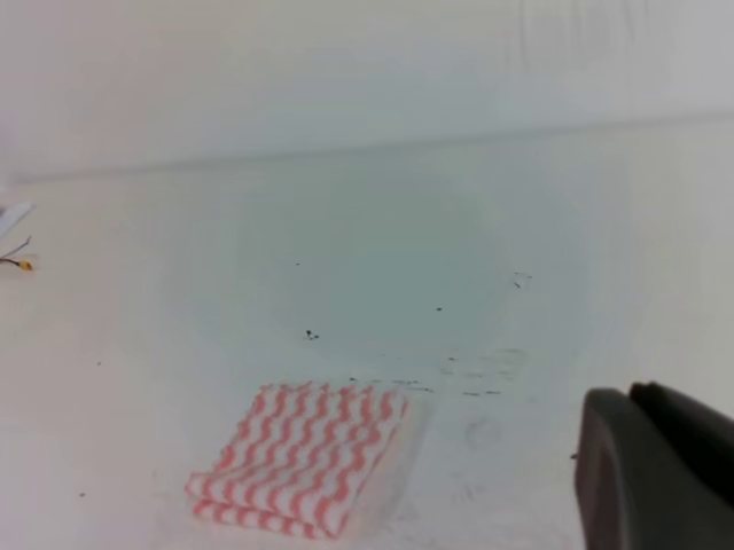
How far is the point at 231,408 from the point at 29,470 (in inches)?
5.10

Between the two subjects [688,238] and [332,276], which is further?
[332,276]

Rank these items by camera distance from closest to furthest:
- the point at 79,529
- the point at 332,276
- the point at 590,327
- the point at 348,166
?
the point at 79,529 → the point at 590,327 → the point at 332,276 → the point at 348,166

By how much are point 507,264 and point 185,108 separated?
54.7cm

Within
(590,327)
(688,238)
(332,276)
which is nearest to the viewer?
(590,327)

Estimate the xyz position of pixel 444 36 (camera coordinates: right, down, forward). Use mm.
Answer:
(97, -280, 756)

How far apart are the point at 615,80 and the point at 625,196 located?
204 mm

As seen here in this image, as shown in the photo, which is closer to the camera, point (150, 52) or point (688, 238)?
point (688, 238)

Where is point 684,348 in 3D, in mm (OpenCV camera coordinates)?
(189, 30, 404)

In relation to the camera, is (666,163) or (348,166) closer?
(666,163)

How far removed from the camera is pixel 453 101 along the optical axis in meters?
0.795

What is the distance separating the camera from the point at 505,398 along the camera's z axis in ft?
1.311

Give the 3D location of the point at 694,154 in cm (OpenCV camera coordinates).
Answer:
(30.3, -12.7, 62.7)

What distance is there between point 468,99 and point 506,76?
49mm

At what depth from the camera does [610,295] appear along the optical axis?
0.467 metres

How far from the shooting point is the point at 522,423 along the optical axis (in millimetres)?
381

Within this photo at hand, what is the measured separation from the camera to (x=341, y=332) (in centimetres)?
49.7

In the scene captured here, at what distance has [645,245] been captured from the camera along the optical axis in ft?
1.678

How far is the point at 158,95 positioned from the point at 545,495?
0.751 m

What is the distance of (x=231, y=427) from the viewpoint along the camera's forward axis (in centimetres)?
42.8

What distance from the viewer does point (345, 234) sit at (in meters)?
0.644

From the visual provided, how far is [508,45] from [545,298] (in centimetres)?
37.5

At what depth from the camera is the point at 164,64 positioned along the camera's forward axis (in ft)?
2.865
